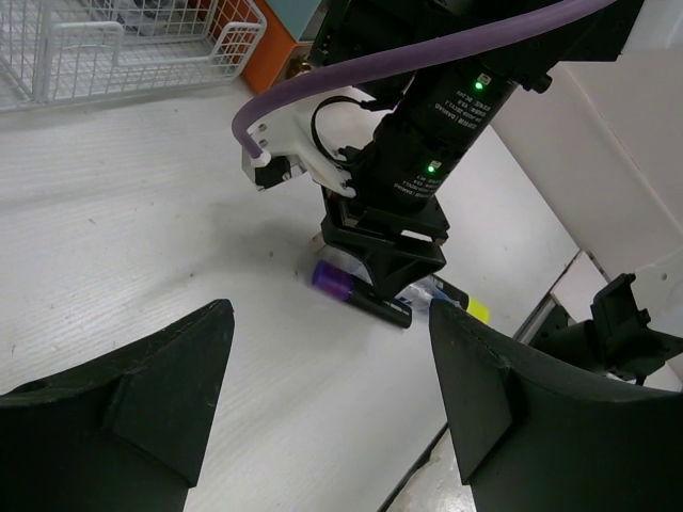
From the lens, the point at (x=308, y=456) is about 29 cm away.
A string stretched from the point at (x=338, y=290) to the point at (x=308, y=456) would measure 13 cm.
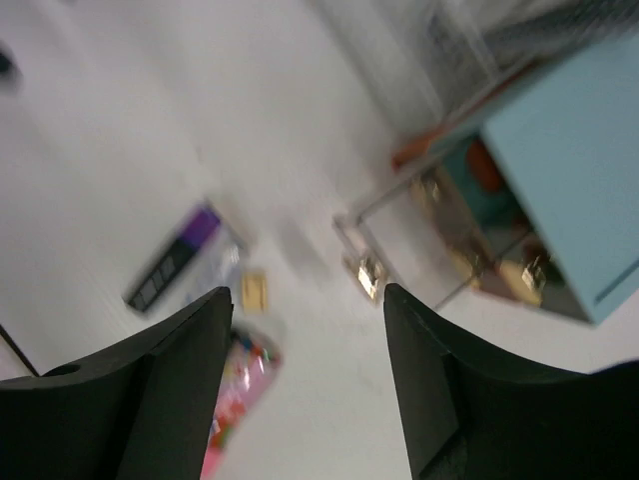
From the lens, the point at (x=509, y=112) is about 24 cm away.
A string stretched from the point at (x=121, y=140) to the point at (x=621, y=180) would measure 38 cm.
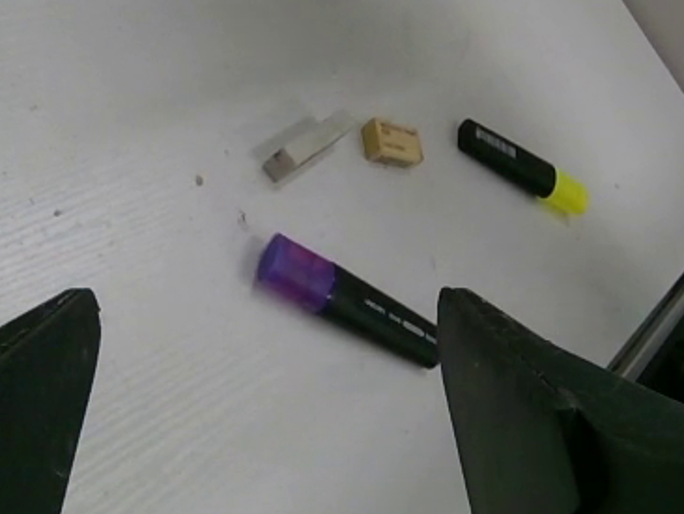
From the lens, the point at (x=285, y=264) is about 33 cm away.
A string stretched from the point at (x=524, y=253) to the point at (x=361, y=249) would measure 13 cm.
